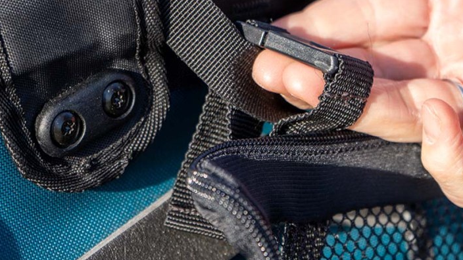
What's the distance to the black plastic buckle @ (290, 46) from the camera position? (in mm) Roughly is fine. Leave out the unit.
288
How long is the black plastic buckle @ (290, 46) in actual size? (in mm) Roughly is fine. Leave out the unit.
32
